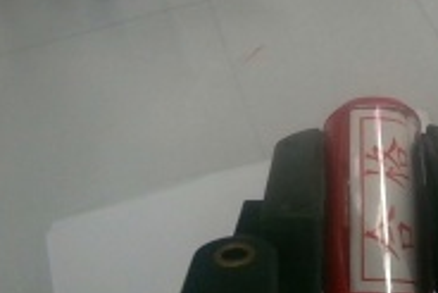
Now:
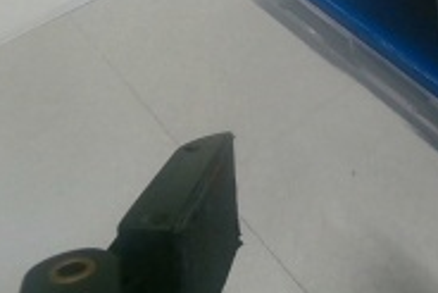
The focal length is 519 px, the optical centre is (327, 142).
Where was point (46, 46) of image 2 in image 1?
out of view
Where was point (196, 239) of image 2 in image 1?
on the gripper
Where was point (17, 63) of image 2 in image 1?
out of view
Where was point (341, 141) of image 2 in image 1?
out of view
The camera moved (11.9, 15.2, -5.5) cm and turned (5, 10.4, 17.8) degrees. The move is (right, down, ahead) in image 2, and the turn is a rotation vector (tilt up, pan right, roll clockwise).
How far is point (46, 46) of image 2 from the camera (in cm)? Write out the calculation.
Match in image 1: out of view, so can't triangulate
Estimated depth ≈ 18.9 cm
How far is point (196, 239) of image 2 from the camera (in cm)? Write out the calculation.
Match in image 1: it moves with the camera, so can't triangulate
Estimated depth ≈ 7.3 cm
